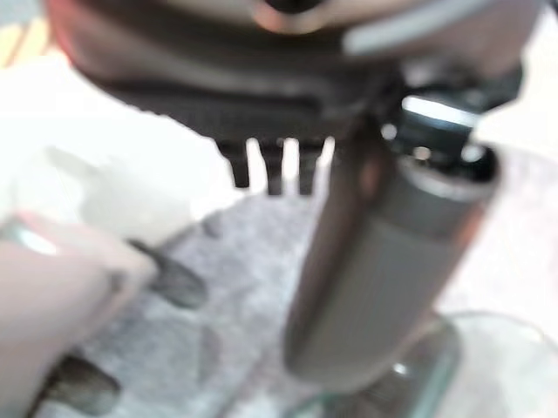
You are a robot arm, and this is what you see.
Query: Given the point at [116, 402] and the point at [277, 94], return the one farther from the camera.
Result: The point at [116, 402].
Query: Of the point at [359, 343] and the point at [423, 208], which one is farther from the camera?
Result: The point at [359, 343].
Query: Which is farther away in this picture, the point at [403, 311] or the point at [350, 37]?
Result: The point at [403, 311].
